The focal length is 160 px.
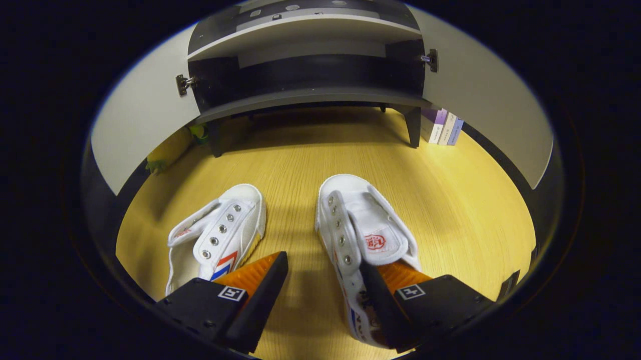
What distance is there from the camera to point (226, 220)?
0.430 ft

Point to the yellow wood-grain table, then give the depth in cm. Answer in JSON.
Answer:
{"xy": [440, 200], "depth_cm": 20.5}

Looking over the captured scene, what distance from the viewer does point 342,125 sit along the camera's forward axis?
0.393m

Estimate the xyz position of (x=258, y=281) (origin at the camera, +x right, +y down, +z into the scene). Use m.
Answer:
(-0.046, 0.081, 0.089)

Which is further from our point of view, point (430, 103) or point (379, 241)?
point (430, 103)

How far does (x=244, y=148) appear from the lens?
341 millimetres

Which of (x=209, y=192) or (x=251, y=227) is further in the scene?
(x=209, y=192)

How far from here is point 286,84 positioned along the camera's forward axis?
0.363 m

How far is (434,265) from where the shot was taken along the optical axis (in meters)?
0.136

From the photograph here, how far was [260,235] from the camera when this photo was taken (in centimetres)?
17.1

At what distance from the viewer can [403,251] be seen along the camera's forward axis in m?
0.105

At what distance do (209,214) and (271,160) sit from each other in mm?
183

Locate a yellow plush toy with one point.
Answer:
(170, 147)

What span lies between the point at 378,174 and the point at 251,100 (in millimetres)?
276

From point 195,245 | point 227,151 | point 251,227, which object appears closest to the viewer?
point 195,245

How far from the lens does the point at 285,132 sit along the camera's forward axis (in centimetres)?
38.0

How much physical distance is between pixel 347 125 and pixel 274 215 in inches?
12.44

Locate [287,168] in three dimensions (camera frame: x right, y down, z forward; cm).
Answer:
(-6.0, -3.1, 27.8)

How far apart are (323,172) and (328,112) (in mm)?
315
